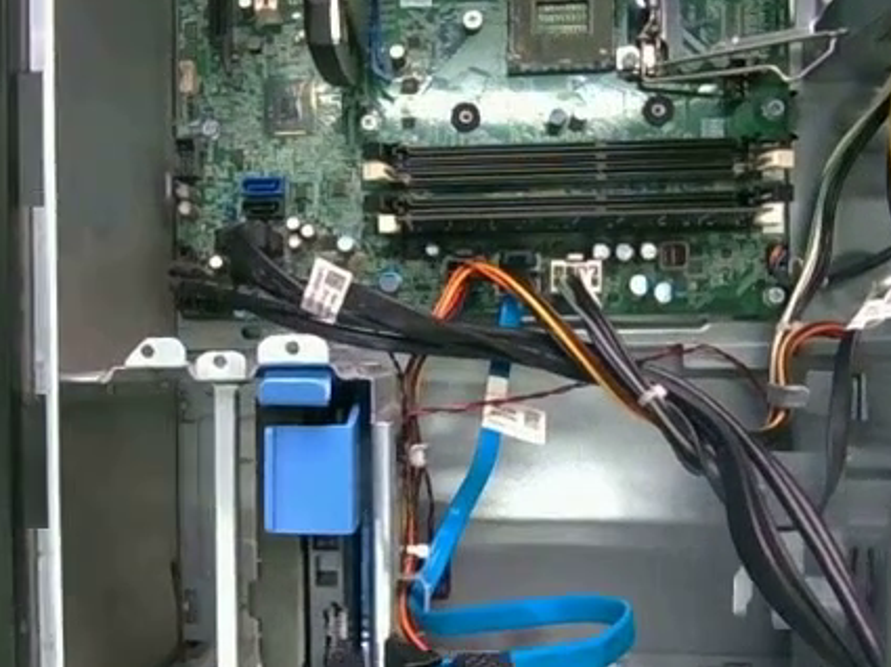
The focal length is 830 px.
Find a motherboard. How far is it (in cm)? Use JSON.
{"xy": [525, 66], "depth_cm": 33.2}
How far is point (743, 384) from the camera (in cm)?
33.2
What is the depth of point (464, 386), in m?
0.30
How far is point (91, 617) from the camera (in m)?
0.26
